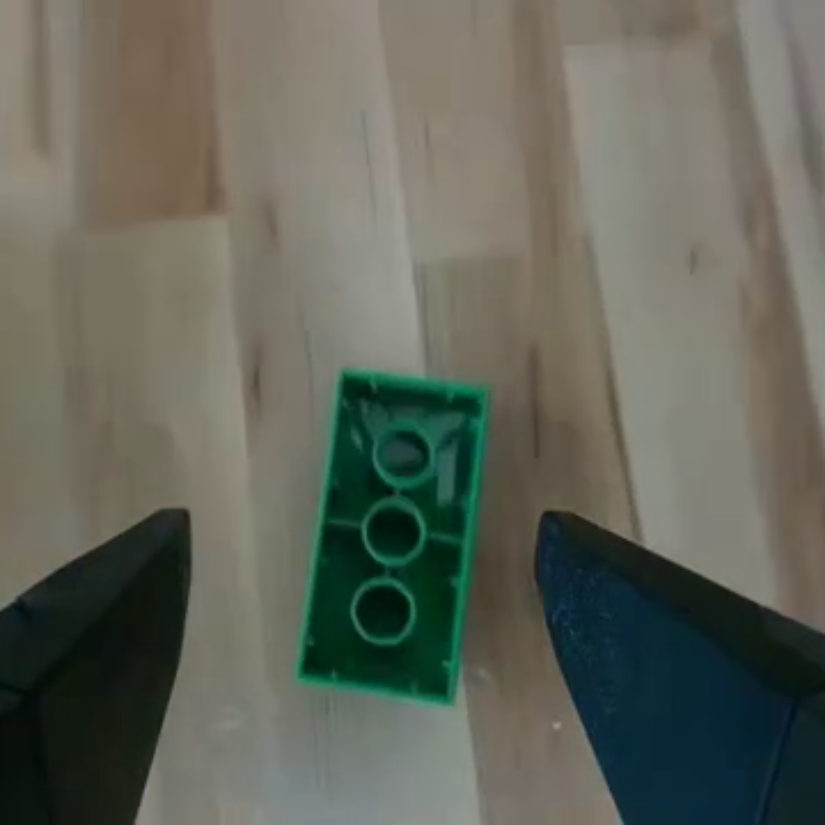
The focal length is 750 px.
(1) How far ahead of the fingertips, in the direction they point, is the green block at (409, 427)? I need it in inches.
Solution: approx. 1.9 inches
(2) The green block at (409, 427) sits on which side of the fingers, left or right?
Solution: right
